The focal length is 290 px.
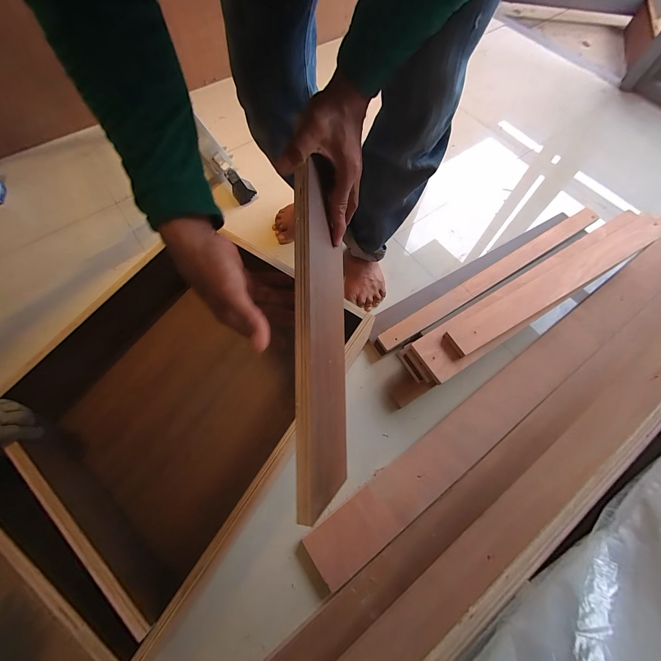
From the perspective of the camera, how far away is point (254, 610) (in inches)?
19.87

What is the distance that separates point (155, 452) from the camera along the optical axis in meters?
0.581

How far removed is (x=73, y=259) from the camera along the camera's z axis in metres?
0.819

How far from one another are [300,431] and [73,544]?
405 millimetres

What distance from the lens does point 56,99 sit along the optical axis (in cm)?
84.8

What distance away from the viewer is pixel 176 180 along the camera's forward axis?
0.911ft

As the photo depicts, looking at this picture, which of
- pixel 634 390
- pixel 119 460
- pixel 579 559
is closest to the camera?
pixel 579 559

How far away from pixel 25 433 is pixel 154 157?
53.1 centimetres

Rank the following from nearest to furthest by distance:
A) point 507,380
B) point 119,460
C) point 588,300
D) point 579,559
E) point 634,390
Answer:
point 579,559 → point 634,390 → point 119,460 → point 507,380 → point 588,300

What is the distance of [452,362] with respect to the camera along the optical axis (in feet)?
1.910

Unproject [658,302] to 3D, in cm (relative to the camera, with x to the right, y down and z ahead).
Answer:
(81.5, -7.0, 70.8)

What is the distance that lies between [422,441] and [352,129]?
1.853 feet

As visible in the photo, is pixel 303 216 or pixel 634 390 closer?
pixel 303 216

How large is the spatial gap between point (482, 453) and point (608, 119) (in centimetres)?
147.0

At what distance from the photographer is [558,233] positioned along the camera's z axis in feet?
2.562

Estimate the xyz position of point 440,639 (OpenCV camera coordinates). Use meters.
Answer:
(0.106, 0.299, 0.276)

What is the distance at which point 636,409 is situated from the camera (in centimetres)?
37.8

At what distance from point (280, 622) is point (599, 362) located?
85.8cm

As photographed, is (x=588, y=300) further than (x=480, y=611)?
Yes

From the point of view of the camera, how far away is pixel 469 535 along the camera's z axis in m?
0.386

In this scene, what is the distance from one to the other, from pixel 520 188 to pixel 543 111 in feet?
3.558

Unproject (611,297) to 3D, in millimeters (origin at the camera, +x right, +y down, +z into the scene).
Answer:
(721, -85, 732)

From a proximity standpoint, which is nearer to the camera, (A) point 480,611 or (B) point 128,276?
(A) point 480,611
